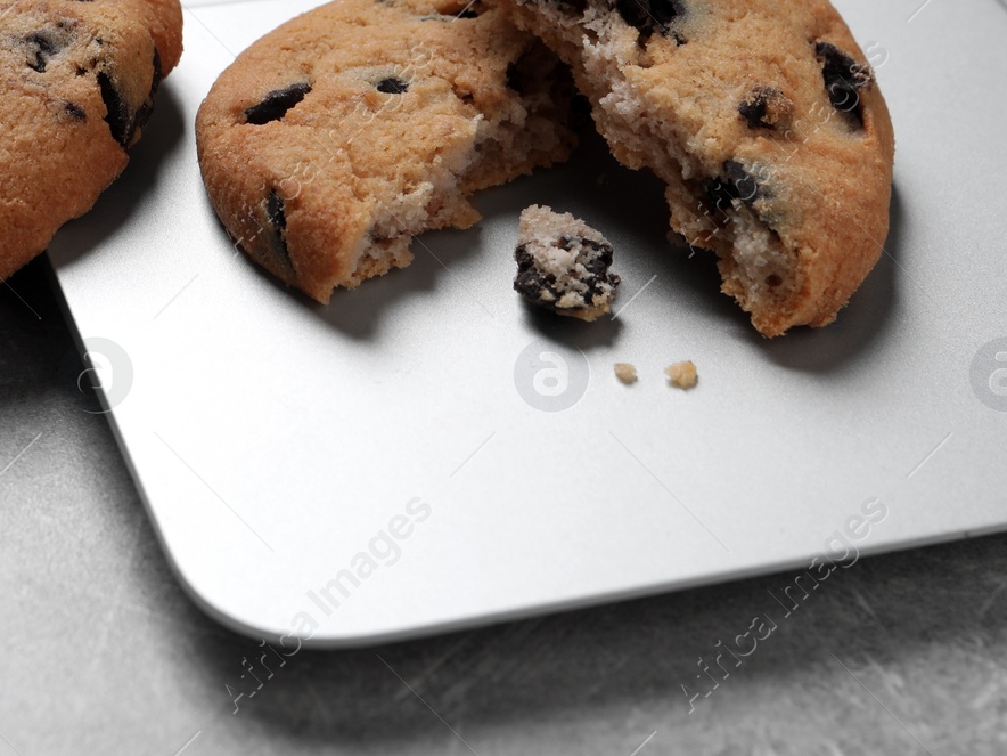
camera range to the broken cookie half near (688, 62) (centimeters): 22.7
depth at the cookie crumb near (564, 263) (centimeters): 22.0
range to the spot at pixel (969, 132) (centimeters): 24.9
